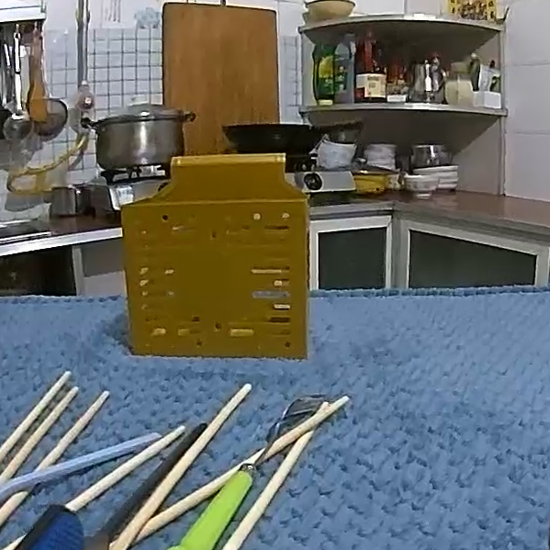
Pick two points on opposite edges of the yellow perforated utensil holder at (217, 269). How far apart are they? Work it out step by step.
Real span ≈ 15.1 cm
Edge pixels: (124, 256), (308, 256)
Apparent span = 308 − 124 = 184 px
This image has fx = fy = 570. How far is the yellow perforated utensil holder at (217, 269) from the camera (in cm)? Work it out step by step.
Depth = focal length × real span / apparent span = 570 × 15.1 / 184 = 46.8 cm
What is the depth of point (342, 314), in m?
0.58
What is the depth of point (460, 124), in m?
2.02
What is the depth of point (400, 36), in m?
1.86
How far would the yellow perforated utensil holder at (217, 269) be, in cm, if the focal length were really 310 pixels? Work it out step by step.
Depth = focal length × real span / apparent span = 310 × 15.1 / 184 = 25.4 cm
